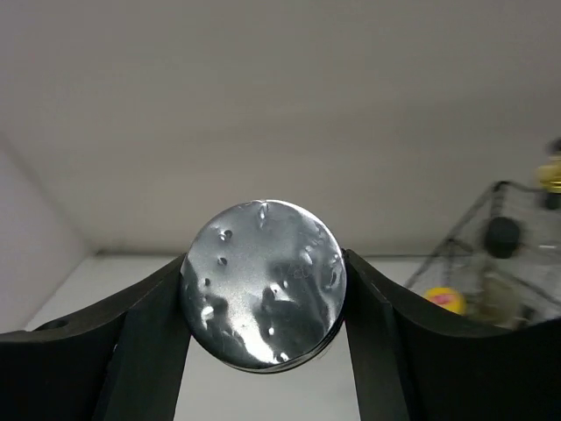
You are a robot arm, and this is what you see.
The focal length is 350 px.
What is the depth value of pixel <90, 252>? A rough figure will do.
Pixel <90, 252> sits 893 mm from the camera.
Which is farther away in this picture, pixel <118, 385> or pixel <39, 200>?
Of pixel <118, 385> and pixel <39, 200>, the more remote from the camera is pixel <39, 200>.
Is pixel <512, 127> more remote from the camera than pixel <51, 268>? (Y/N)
N
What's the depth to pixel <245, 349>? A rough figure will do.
Pixel <245, 349> appears at a camera distance of 106 mm.
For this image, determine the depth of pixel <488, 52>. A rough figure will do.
The image puts pixel <488, 52> at a depth of 429 mm.
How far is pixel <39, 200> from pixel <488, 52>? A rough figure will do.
The segment joining pixel <39, 200> and pixel <488, 52> has a length of 895 mm.
